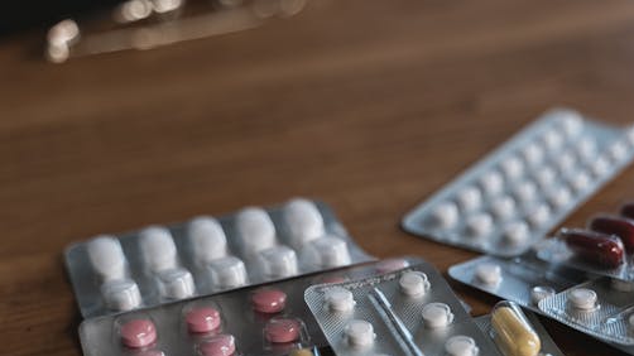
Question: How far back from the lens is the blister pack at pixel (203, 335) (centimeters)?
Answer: 39.7

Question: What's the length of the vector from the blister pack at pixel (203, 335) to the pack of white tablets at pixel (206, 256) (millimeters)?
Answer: 37

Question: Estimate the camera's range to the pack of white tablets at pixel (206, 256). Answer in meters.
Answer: 0.427

